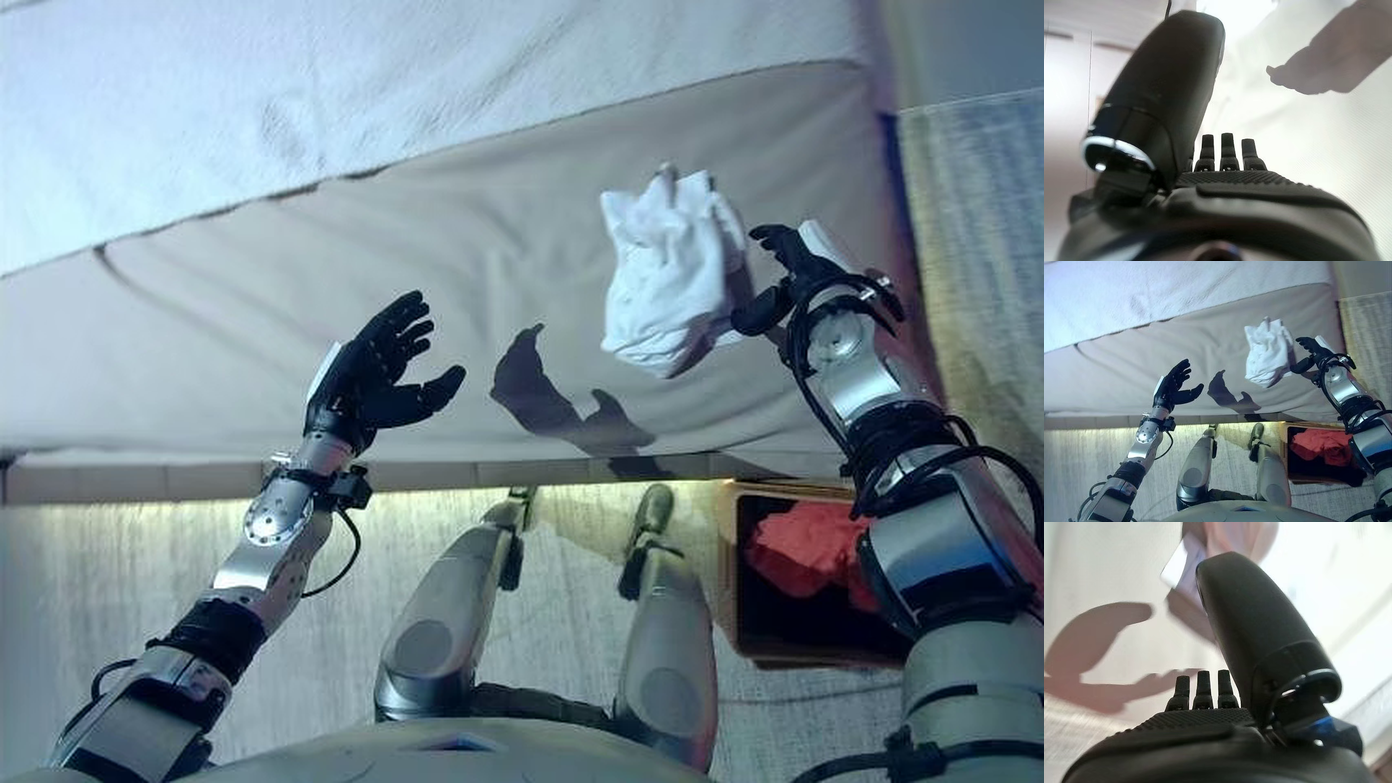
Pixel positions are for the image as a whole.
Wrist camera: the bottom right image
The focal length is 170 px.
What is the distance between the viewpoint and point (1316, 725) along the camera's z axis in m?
0.05

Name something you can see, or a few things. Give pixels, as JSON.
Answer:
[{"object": "white garment", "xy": [1191, 544]}]
